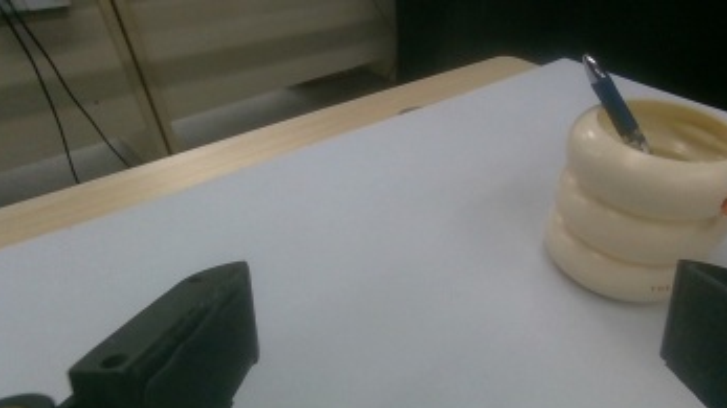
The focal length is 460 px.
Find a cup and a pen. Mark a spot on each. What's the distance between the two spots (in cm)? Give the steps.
Cup: at (648, 206), depth ≈ 23.5 cm
Pen: at (623, 120), depth ≈ 27.1 cm
Difference in the image plane ≈ 5.5 cm
Depth difference = 27.1 - 23.5 = 3.6 cm
Distance = √(difference in the image plane² + depth difference²) = √(5.5² + 3.6²) = 6.6 cm
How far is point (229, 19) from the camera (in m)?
1.39
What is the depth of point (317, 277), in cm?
29.9
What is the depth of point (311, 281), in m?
0.30
